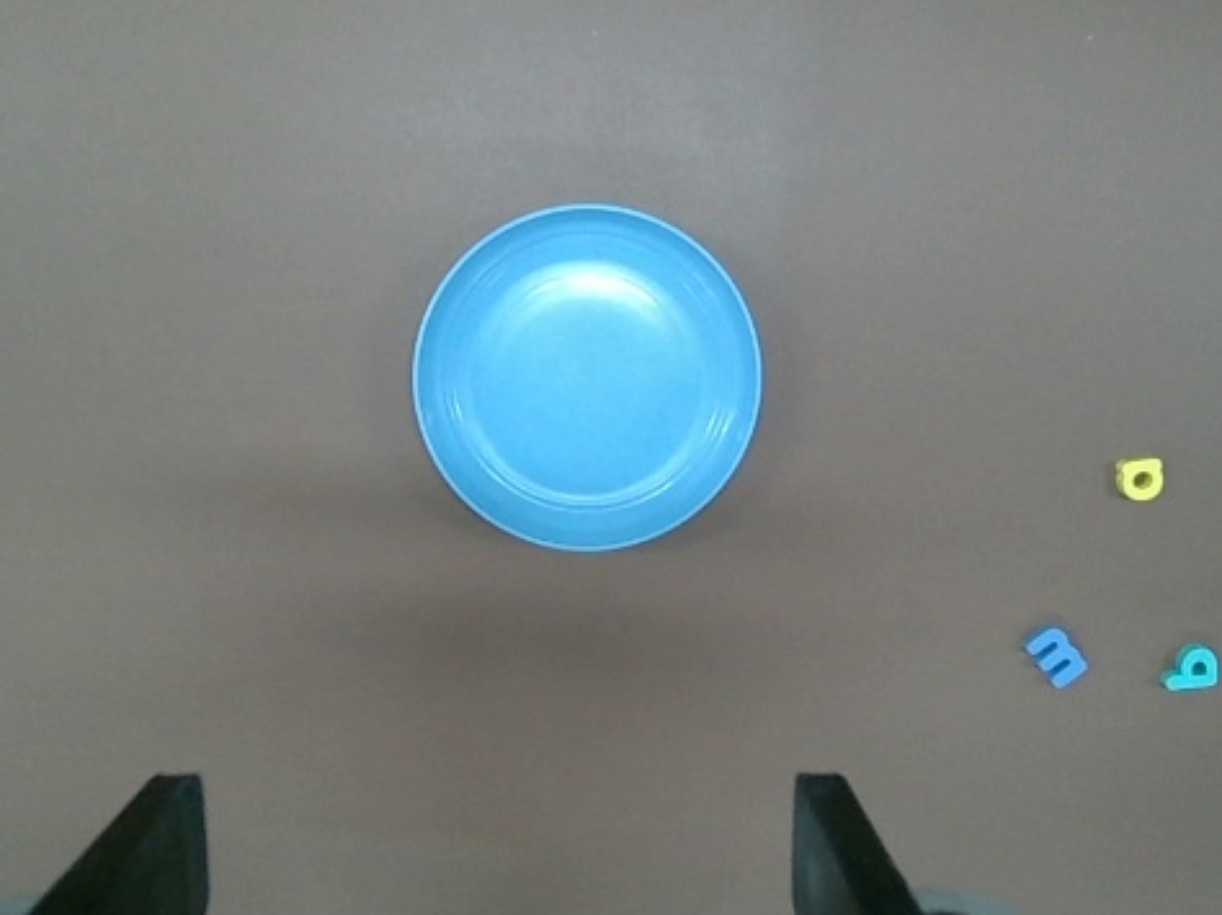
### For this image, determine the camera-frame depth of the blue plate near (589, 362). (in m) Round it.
Depth: 0.58 metres.

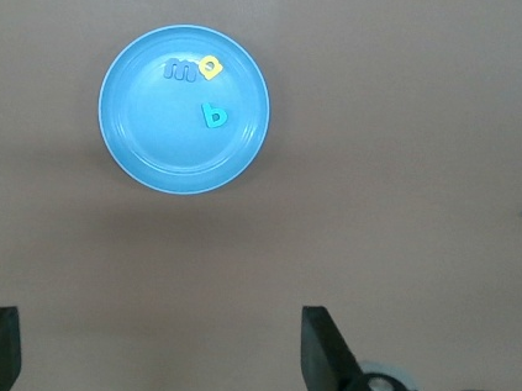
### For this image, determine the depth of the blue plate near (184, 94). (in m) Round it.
Depth: 0.56 metres.

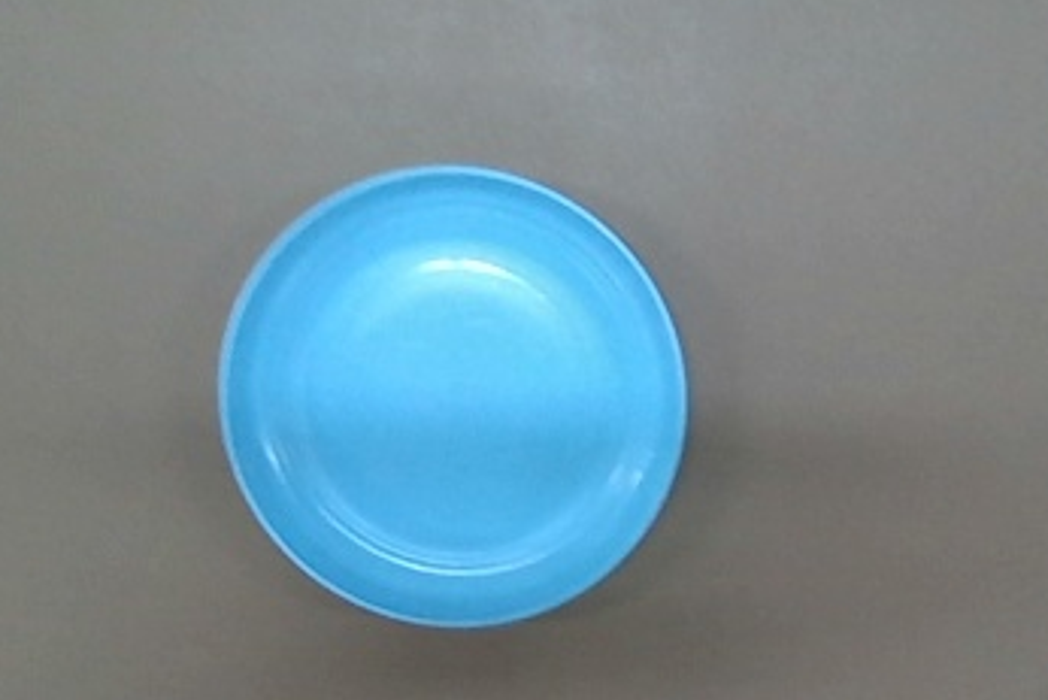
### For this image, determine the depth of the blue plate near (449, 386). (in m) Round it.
Depth: 0.51 metres.

